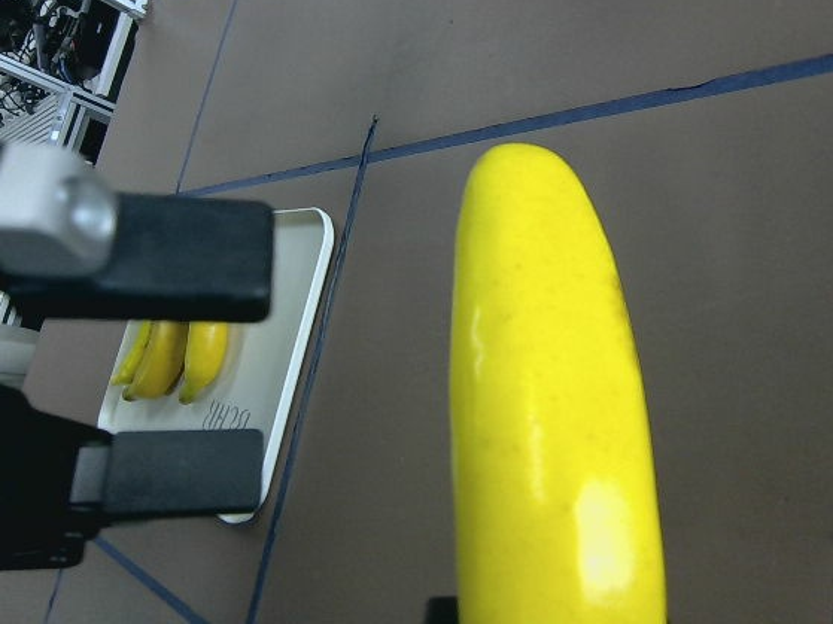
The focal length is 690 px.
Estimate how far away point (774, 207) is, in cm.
33.0
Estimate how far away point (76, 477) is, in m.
0.17
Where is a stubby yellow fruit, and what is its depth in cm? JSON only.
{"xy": [555, 478], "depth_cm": 10.5}
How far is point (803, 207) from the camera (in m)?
0.32
